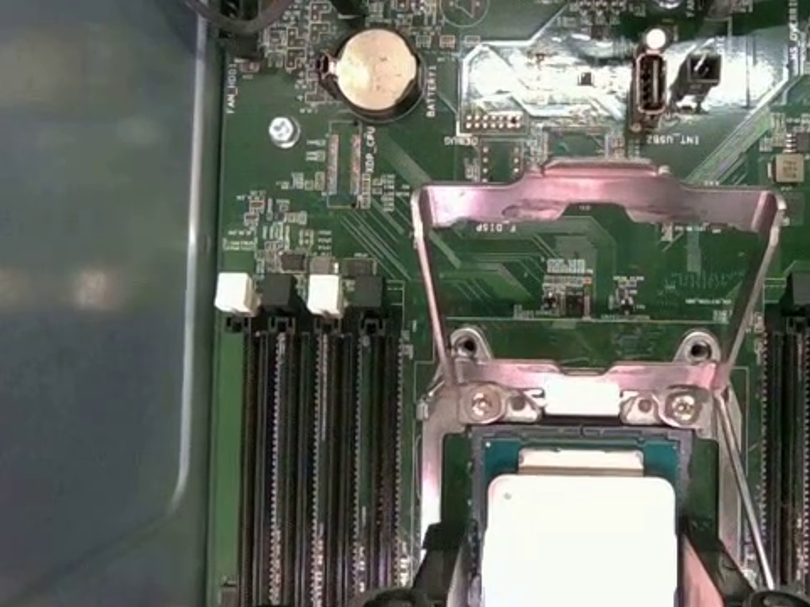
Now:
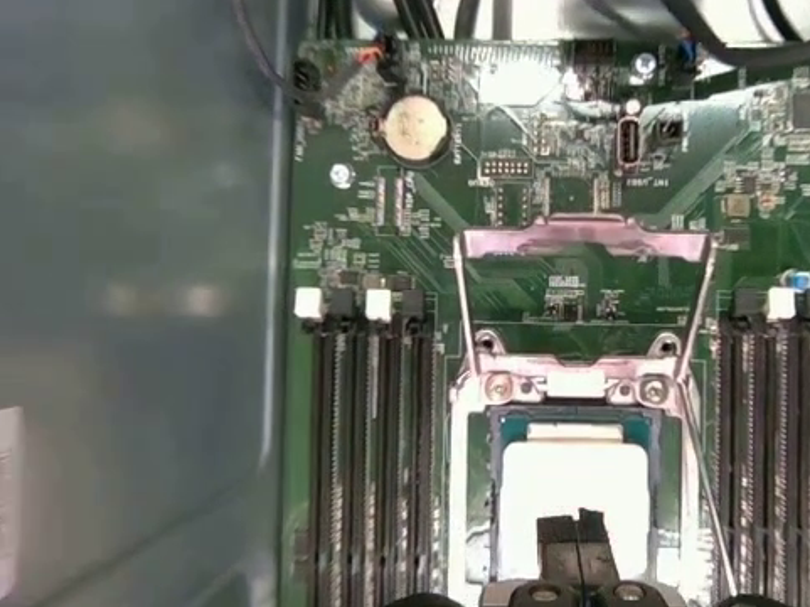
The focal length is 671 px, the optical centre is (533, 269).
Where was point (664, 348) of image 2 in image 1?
[695, 351]
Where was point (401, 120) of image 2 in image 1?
[358, 58]
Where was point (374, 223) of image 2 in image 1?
[325, 192]
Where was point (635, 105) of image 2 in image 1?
[659, 37]
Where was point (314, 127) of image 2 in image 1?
[248, 70]
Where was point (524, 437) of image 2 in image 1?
[515, 466]
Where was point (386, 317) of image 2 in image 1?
[334, 311]
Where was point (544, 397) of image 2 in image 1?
[542, 414]
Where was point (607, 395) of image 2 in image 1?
[622, 412]
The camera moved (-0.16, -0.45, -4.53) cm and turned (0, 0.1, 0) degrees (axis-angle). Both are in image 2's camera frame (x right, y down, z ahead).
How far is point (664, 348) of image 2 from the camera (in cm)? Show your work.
Same point in image 1: (695, 351)
Lens distortion: small
With the camera's turn undone = (695, 351) rotated by (0, -0.1, 0) degrees = (694, 351)
Disparity in x = 694 − 664 = 30 px
Pixels from centre = 694 − 533 = 161 px
Depth = (focal length × move right − pixels from centre × move ahead) ÷ disparity = (671 × (-0.16) − 161 × (-4.53)) ÷ 30 = (-107.36 − (-729.33)) ÷ 30 = 621.97 ÷ 30 = 20.7 cm
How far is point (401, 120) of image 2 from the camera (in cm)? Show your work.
Same point in image 1: (358, 58)
Lens distortion: small
With the camera's turn undone = (358, 58) rotated by (0, -0.1, 0) degrees = (357, 58)
Disparity in y = 58 − 120 = -62 px
Pixels from centre = 58 − 269 = -211 px
Depth = (focal length × move down − pixels from centre × move ahead) ÷ disparity = (671 × (-0.45) − (-211) × (-4.53)) ÷ (-62) = (-301.95 − 955.83) ÷ (-62) = -1257.78 ÷ (-62) = 20.3 cm
